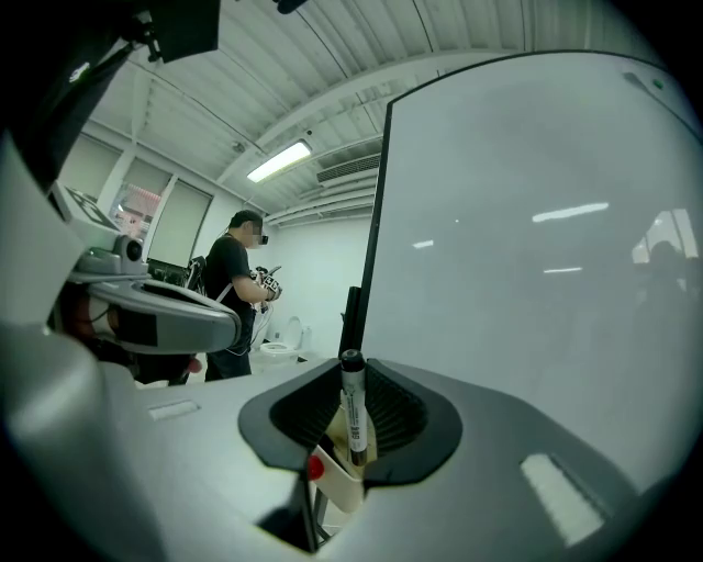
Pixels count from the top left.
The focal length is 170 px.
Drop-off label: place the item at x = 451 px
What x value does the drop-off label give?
451 px
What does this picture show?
A robot gripper holds a marker near a large whiteboard, while a person in dark clothes stands in the background of a white room with a toilet.
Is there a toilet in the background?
Yes, there is.
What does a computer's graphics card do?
It processes and produces the images shown on the screen.
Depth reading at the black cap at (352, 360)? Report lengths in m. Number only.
0.097
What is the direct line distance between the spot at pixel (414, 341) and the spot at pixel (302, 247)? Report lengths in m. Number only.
3.204
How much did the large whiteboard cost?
The photo doesn't show what the whiteboard cost, so I can't tell.
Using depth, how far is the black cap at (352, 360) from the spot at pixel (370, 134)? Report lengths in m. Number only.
2.098
